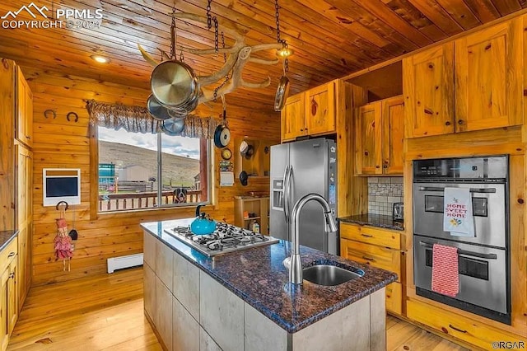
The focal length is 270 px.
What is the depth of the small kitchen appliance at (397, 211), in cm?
290.2
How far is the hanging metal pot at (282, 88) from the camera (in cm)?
192.0
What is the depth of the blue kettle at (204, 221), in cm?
200.6
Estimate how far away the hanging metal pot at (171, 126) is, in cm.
302.1
